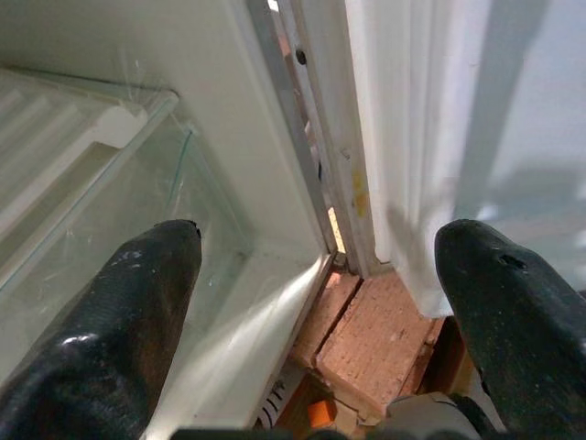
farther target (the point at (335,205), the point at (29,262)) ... The point at (335,205)
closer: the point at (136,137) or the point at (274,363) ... The point at (136,137)
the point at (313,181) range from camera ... 12.7 inches
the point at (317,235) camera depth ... 15.6 inches
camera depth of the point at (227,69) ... 9.7 inches
